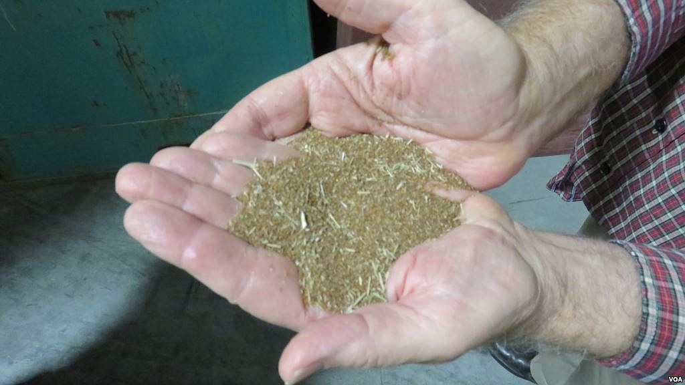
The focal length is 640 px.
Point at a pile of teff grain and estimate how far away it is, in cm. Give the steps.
Location: (346, 213)
Opposite edges: (235, 234), (467, 186)
Size in the image = √((467 − 235)² + (234 − 186)²) = 237 px
Real size ≈ 10.0 cm
Distance = focal length × real size ÷ size in the image = 640 × 10.0 ÷ 237 = 27.0 cm
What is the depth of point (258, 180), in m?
0.272
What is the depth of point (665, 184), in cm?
28.3
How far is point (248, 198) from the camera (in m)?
0.265
